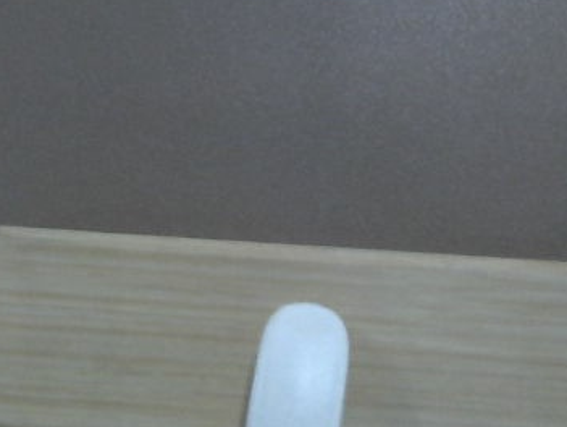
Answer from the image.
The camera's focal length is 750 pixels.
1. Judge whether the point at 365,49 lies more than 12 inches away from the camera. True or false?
False.
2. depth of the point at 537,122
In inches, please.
6.8
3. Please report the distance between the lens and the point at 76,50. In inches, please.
7.0
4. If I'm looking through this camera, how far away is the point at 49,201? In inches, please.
6.8
